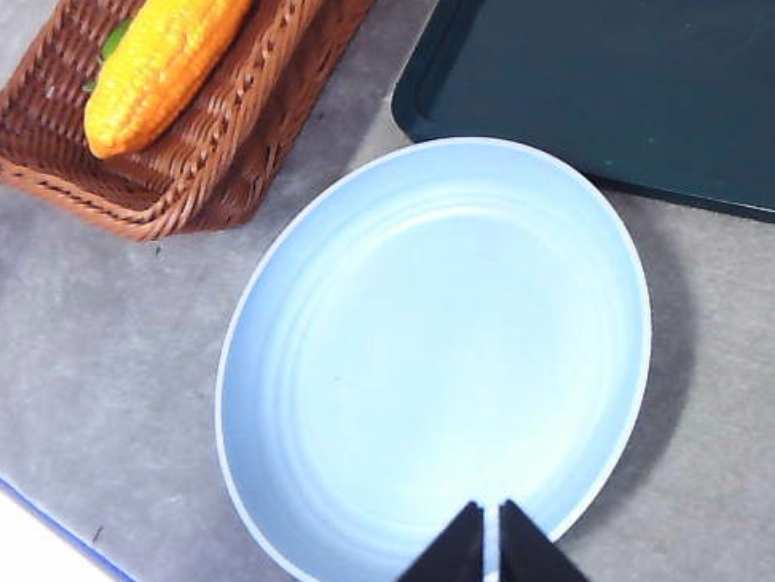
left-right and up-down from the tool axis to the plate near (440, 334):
Left by 22 millimetres, down by 38 millimetres
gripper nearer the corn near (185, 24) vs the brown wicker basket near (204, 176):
The brown wicker basket
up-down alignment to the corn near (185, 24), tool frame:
Up by 95 millimetres
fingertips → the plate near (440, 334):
203 millimetres
